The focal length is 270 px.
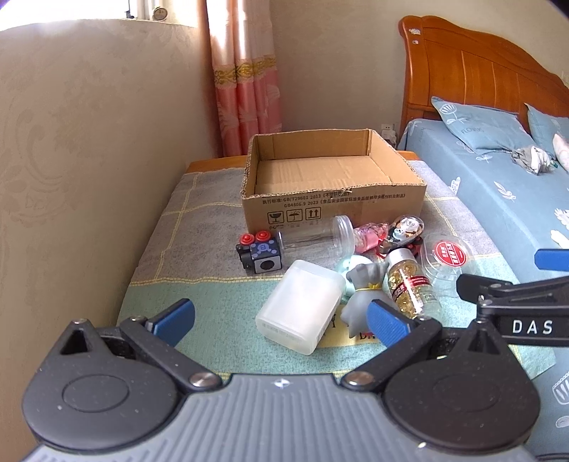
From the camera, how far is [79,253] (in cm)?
24.6

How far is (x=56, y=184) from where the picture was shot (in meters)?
0.21

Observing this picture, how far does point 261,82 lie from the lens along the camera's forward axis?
80.8 cm

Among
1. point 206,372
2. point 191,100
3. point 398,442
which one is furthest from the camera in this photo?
point 191,100

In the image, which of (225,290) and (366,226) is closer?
(225,290)

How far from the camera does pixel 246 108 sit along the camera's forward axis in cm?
76.3

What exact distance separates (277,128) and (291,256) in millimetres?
973

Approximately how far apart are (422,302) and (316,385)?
0.742 feet

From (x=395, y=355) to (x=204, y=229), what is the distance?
0.36 meters

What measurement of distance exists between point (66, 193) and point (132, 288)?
161 millimetres

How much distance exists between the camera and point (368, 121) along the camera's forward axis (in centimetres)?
140.8

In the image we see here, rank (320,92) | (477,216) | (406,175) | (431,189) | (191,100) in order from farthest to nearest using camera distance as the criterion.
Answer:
1. (320,92)
2. (477,216)
3. (191,100)
4. (431,189)
5. (406,175)

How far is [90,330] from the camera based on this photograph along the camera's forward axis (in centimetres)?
7.5

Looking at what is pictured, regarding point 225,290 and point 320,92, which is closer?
point 225,290

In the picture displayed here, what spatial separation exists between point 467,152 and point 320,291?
1.06 m

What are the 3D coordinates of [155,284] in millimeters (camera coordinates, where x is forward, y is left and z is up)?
(323, 168, -62)

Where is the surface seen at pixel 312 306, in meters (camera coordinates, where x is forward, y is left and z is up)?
(0.246, -0.030, -0.065)

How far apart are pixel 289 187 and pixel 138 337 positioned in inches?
15.60

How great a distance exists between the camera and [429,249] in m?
0.29

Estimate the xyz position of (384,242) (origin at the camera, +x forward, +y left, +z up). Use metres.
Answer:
(0.301, -0.123, -0.005)

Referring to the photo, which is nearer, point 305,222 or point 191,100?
point 305,222

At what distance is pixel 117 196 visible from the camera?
33.0 centimetres

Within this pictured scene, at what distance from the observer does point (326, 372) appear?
0.23 metres
